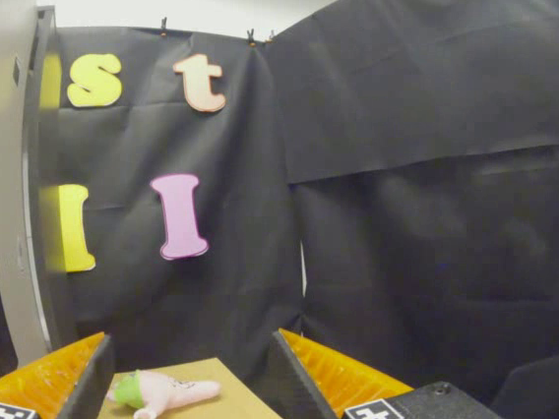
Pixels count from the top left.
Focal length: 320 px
Q: depth from camera for pixel (91, 286)
A: 82.8 cm
Q: depth from camera for pixel (427, 158)
A: 75.3 cm
Q: depth from camera for pixel (246, 329)
A: 110.4 cm
Q: depth from camera for pixel (176, 104)
A: 100.5 cm
